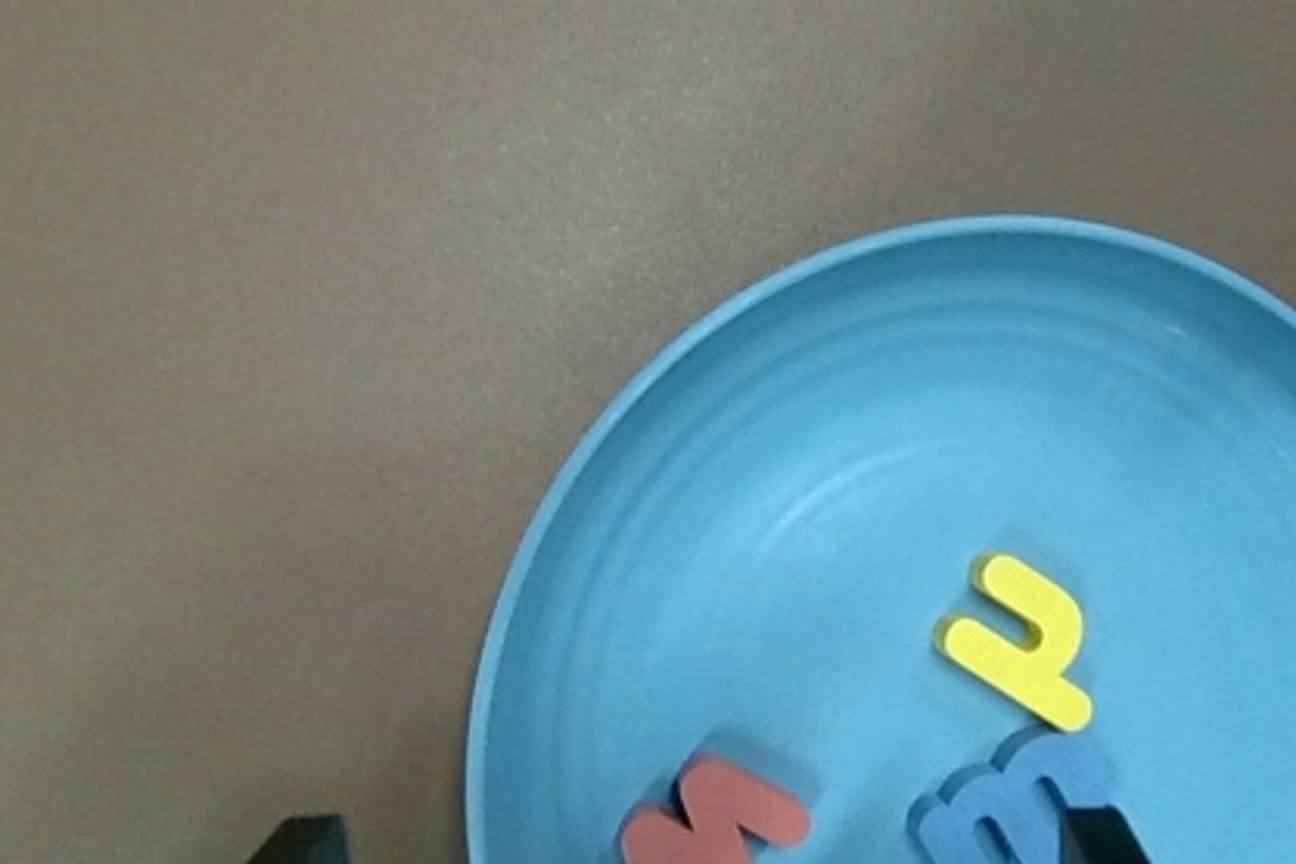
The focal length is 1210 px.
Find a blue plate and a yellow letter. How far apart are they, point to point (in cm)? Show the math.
Blue plate: at (1244, 449), depth ≈ 24.4 cm
Yellow letter: at (1036, 648), depth ≈ 23.2 cm
Offset in the image plane ≈ 5.9 cm
Depth offset = 24.4 − 23.2 = 1.2 cm
Total distance = √(offset in the image plane² + depth offset²) = √(5.9² + 1.2²) = 6.0 cm
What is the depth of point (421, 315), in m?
0.228
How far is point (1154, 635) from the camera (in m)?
0.244
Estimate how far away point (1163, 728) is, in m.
0.242
